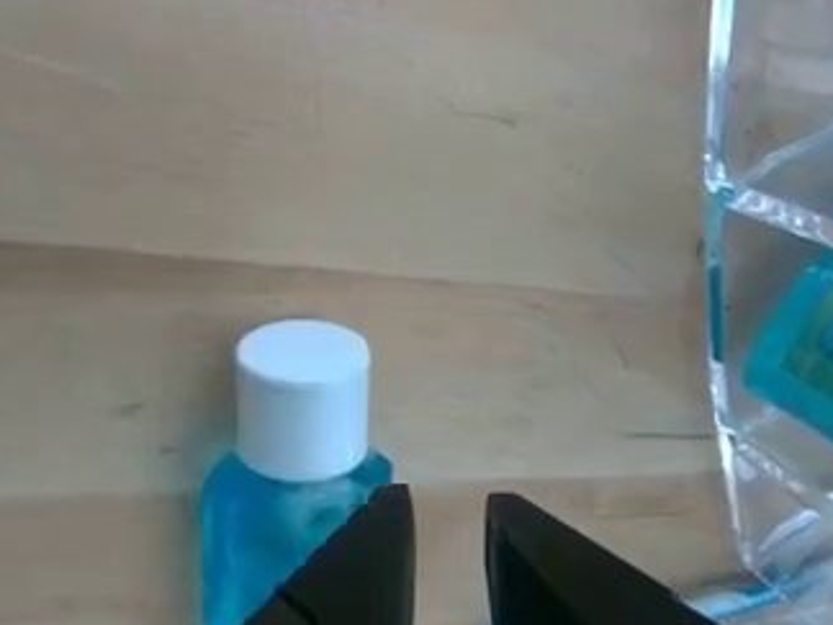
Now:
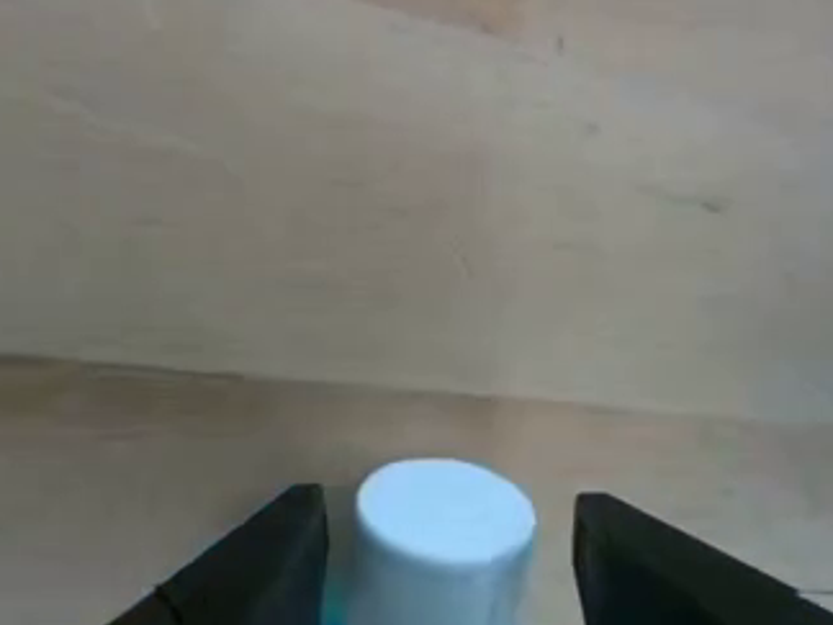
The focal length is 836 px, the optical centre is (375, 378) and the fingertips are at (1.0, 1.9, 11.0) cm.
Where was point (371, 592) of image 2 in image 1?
[255, 416]
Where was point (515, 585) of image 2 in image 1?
[357, 397]
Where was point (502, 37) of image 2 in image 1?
out of view
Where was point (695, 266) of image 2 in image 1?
[500, 167]
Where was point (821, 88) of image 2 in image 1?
[583, 26]
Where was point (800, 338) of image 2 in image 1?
[593, 223]
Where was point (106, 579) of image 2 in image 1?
[67, 414]
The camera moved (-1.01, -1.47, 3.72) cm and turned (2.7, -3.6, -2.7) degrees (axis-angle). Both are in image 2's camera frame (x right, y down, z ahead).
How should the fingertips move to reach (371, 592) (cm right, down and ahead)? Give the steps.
Match in image 1: (255, 416)
Lens distortion: small
Corrected for the turn = (255, 416) rotated by (-2.7, 3.6, 2.7) degrees = (305, 451)
Disparity in y = 451 - 592 = -141 px
Pixels from centre = 451 - 378 = 73 px
Depth = (focal length * move down - pixels from centre * move ahead) / disparity = (836 * (-1.47) - 73 * 3.72) / (-141) = (-1228.92 - 271.56) / (-141) = -1500.48 / (-141) = 10.6 cm
Right of the camera = (x - centre x) * depth / focal length = (371 - 375) * 10.6 / 836 = -0.1 cm
Down from the camera = (y - centre y) * depth / focal length = (592 - 378) * 10.6 / 836 = 2.7 cm
From the fingertips = (right, down, depth) - fingertips = (-0.1, 2.7, 10.6) - (1.0, 1.9, 11.0) = (-1.1, 0.8, -0.4) cm
Would closing now pinch that exact spot? yes
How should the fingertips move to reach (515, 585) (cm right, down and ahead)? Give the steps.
Match in image 1: (357, 397)
Lens distortion: small
Corrected for the turn = (357, 397) rotated by (-2.7, 3.6, 2.7) degrees = (408, 437)
Disparity in y = 437 - 585 = -148 px
Pixels from centre = 437 - 378 = 59 px
Depth = (focal length * move down - pixels from centre * move ahead) / disparity = (836 * (-1.47) - 59 * 3.72) / (-148) = (-1228.92 - 219.48) / (-148) = -1448.4 / (-148) = 9.8 cm
Right of the camera = (x - centre x) * depth / focal length = (515 - 375) * 9.8 / 836 = 1.6 cm
Down from the camera = (y - centre y) * depth / focal length = (585 - 378) * 9.8 / 836 = 2.4 cm
From the fingertips = (right, down, depth) - fingertips = (1.6, 2.4, 9.8) - (1.0, 1.9, 11.0) = (0.6, 0.5, -1.2) cm
Would closing now pinch that exact spot? yes
